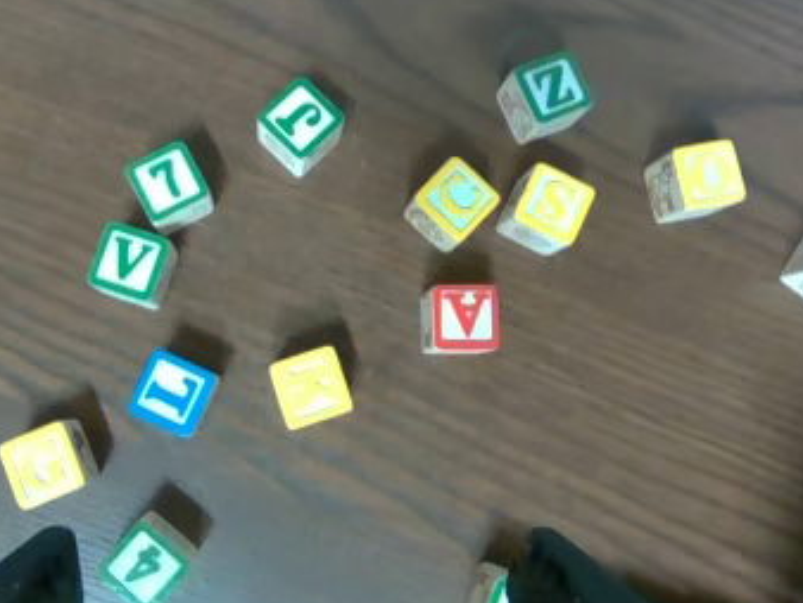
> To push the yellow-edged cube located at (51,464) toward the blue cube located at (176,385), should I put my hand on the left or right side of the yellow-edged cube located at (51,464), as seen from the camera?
Left.
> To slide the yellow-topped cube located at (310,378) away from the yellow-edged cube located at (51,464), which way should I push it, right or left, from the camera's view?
Right.
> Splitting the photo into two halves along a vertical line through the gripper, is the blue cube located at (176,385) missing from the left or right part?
Right.
